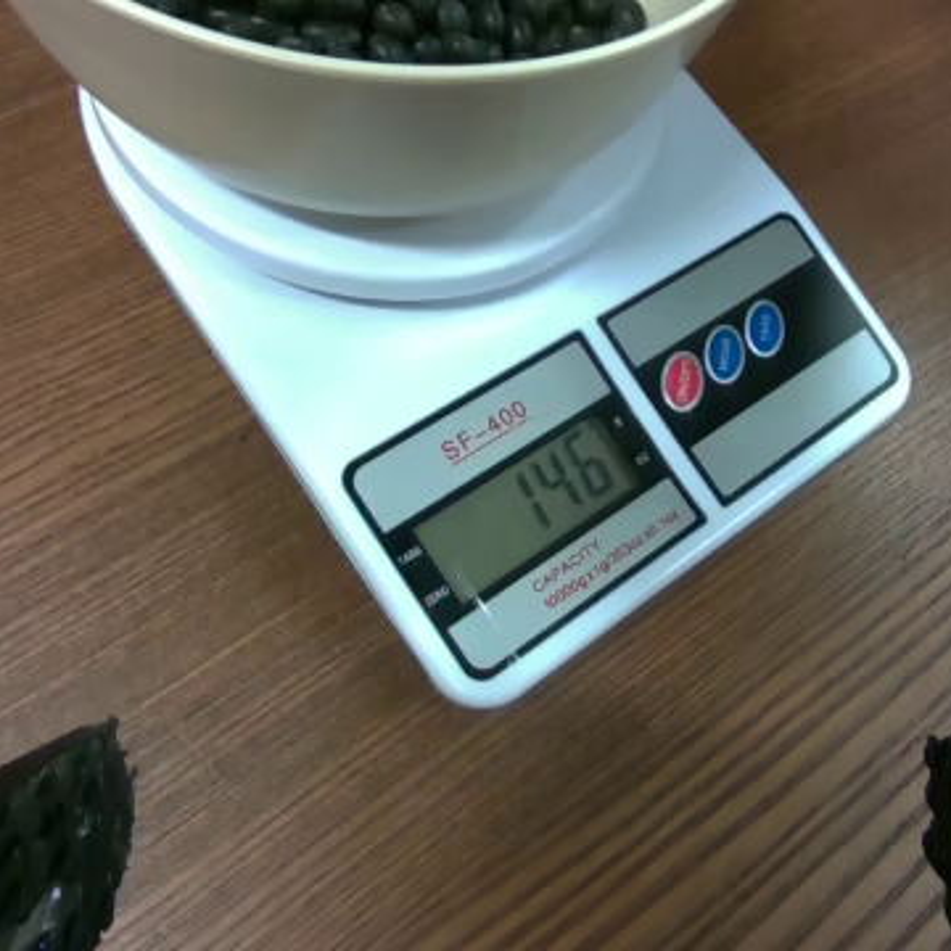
The scale @ (297, 344) is to the right of the end effector, true? Yes or no?
Answer:
No
The bowl @ (363, 106) is to the right of the end effector, true? Yes or no?
Answer:
No
How far forward along the gripper's axis does the scale @ (297, 344) sit relative to the gripper's fingertips? Report lengths in centimetres. Leave out the unit.
Answer:
11.6
Which direction, up or down in its own view, must the hand go to point right at the bowl @ (363, 106)?
Answer:
up
Estimate how much forward motion is left before the fingertips come level with the bowl @ (363, 106). Report lengths in centimetres. Leave out the unit.
Answer:
7.1
Wrist camera view: which way, up or down, to aim the gripper at the scale @ (297, 344)?
Answer:
up
